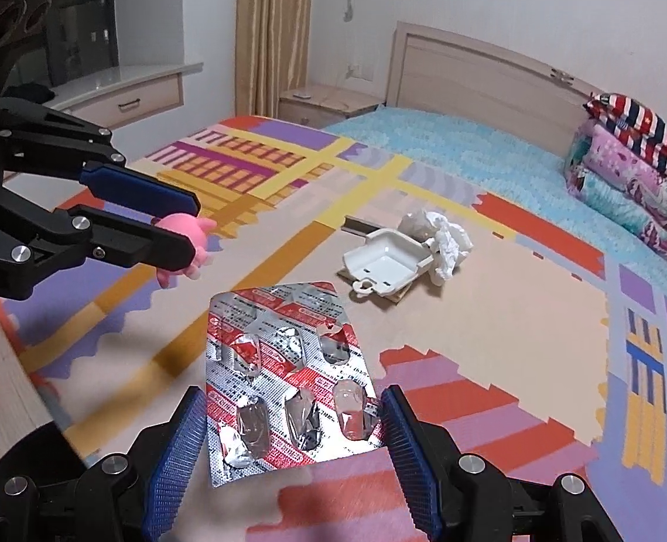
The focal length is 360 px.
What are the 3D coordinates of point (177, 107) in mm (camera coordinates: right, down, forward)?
(-721, -806, 1491)

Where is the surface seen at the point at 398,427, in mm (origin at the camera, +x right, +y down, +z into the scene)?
(20, 45, 96)

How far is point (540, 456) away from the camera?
18.5 centimetres

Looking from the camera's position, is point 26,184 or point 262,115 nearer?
point 26,184

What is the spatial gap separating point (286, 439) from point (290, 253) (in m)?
0.21

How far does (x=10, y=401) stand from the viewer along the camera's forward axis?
0.78m

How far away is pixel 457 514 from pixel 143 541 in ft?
0.22

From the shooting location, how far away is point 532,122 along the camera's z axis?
1.54 meters

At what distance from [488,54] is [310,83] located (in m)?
1.15

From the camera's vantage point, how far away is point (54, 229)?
0.313 ft

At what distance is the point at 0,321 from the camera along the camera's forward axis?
0.21 metres

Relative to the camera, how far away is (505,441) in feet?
0.63

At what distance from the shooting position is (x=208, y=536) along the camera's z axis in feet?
0.45

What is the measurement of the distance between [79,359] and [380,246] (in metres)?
0.25

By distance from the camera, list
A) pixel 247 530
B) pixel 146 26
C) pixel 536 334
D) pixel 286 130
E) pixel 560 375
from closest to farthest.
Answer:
pixel 247 530
pixel 560 375
pixel 536 334
pixel 286 130
pixel 146 26

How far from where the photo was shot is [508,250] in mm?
343

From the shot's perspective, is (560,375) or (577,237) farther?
(577,237)
